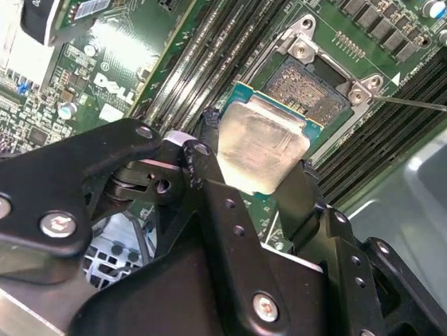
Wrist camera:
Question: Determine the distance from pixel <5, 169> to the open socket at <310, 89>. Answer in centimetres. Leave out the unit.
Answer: 16.6

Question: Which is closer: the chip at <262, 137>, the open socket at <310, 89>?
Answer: chip

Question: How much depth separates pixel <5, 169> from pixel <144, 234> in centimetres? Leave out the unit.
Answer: 17.5

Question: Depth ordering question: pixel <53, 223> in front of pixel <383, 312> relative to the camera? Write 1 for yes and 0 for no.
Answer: 1

